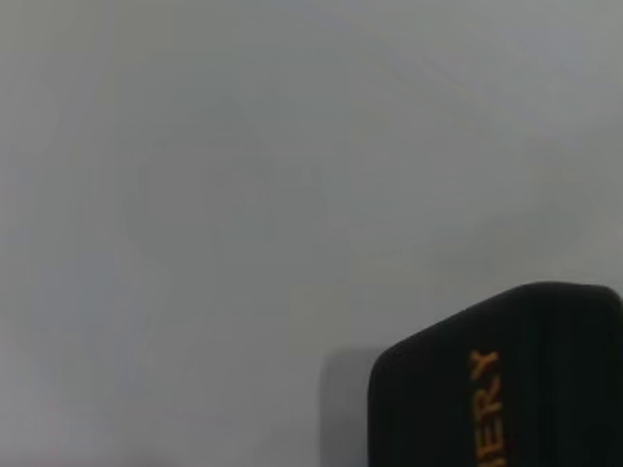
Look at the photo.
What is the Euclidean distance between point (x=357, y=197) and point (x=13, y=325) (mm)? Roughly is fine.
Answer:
91
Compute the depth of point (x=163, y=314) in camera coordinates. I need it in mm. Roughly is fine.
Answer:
271
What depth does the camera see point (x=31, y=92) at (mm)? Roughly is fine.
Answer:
291
